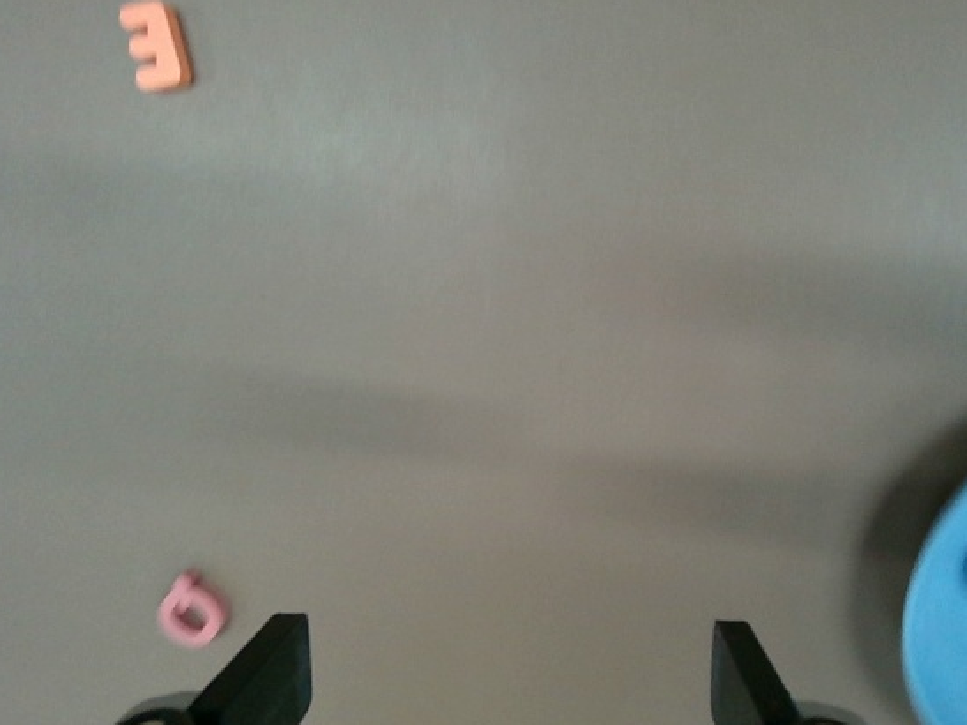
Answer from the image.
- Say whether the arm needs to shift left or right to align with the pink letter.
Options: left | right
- left
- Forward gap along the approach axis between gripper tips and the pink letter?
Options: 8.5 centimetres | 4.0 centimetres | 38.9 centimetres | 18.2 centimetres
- 18.2 centimetres
